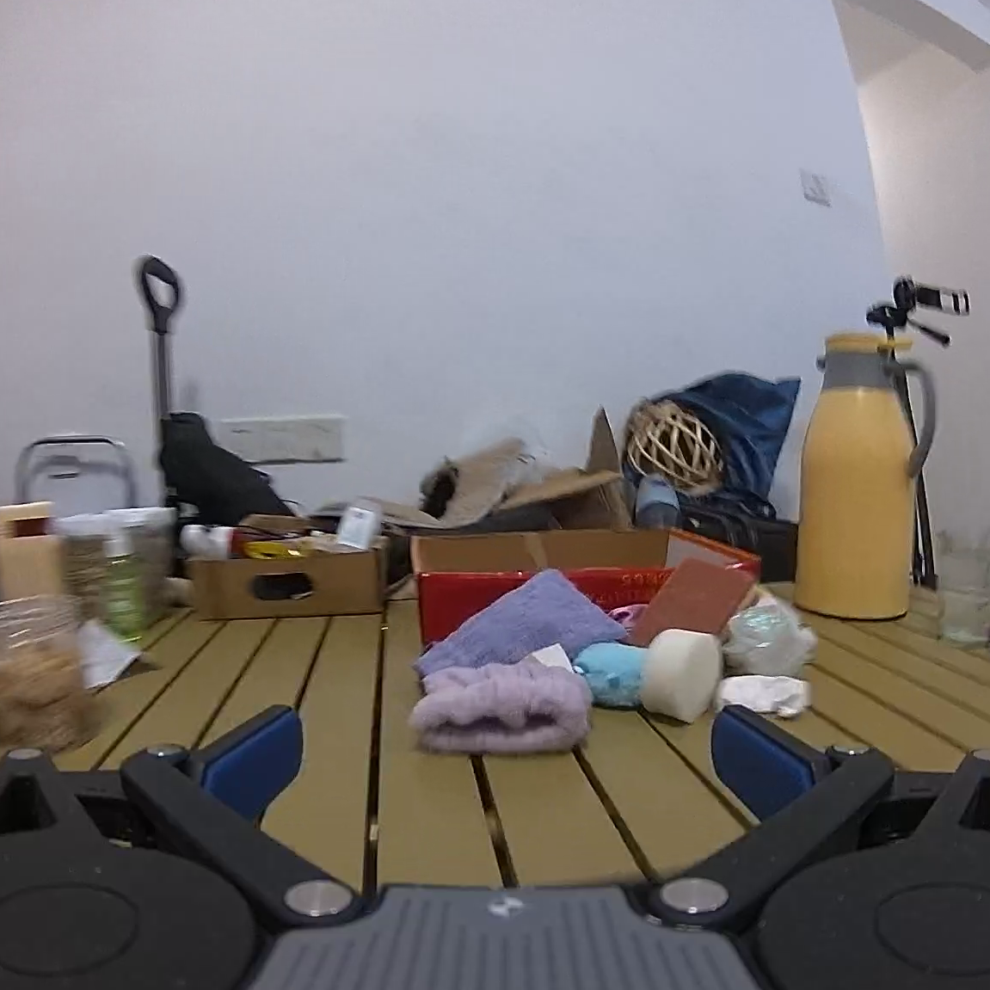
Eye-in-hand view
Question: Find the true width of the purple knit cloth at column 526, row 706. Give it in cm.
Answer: I'd estimate 5.4 cm.

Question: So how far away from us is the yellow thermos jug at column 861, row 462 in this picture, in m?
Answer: Approximately 0.595 m.

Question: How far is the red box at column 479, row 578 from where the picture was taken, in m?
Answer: Close to 0.549 m.

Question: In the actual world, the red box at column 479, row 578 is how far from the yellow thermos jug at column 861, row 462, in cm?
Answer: 41.3 cm

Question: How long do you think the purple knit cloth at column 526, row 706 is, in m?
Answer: Estimated 0.102 m.

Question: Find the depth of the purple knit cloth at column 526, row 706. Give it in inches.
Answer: About 14.3 in.

